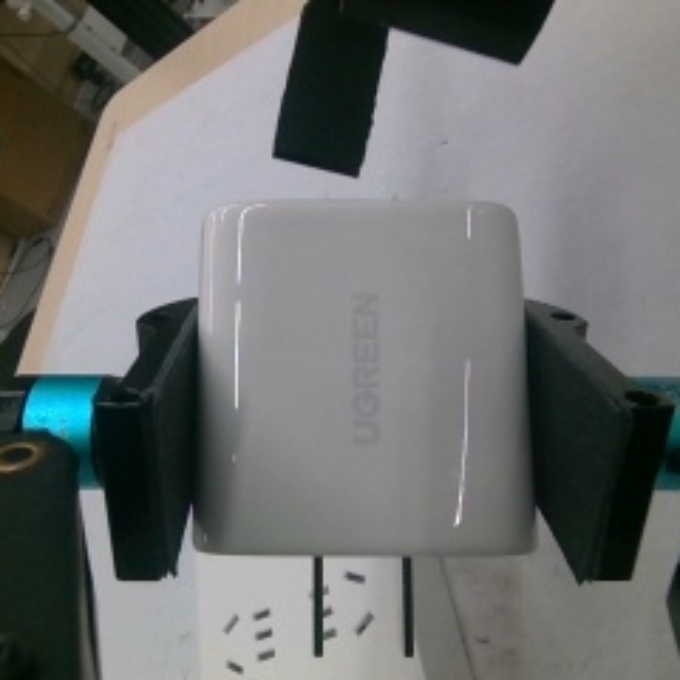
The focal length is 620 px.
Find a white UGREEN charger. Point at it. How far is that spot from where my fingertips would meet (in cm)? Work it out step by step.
Where the fingertips would meet: at (353, 380), depth ≈ 11.4 cm
White UGREEN charger: at (364, 420), depth ≈ 7.6 cm
Forward = object depth - fingertip depth = 7.6 - 11.4 = -3.8 cm
Right of the fingertips ≈ -0.2 cm
Down from the fingertips ≈ 0.3 cm
Total distance = sqrt(forward^2 + right^2 + down^2) = sqrt((-3.8)^2 + (-0.2)^2 + 0.3^2) = 3.8 cm
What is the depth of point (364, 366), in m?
0.077
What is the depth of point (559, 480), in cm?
7.3
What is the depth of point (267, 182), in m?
0.366
